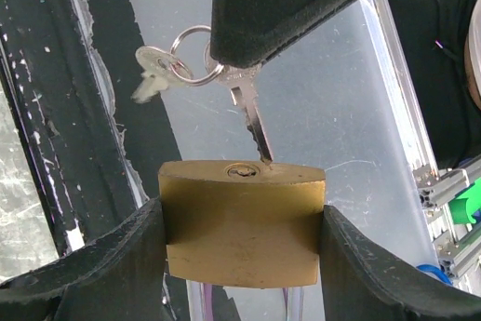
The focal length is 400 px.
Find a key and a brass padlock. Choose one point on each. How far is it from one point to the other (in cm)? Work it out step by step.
Key: pixel (237, 78), depth ≈ 12.3 cm
Brass padlock: pixel (242, 208), depth ≈ 13.2 cm
Difference across the image ≈ 4.1 cm
Depth difference = 13.2 − 12.3 = 0.9 cm
Straight-line distance = √(difference across the image² + depth difference²) = √(4.1² + 0.9²) = 4.2 cm
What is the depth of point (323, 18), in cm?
10.5
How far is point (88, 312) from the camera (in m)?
0.072
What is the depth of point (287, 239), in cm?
13.7
